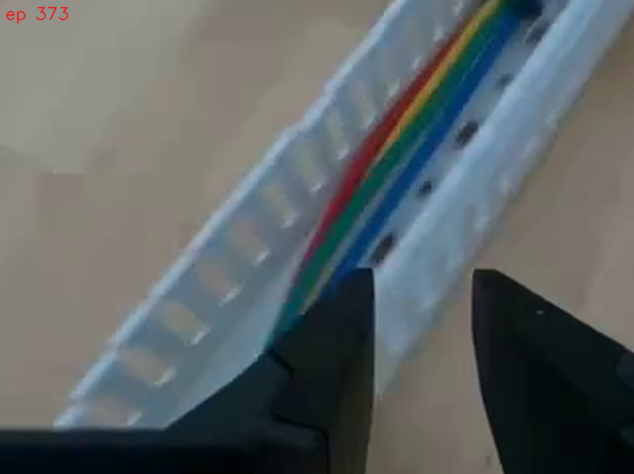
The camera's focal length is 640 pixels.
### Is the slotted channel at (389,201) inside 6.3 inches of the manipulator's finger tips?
yep

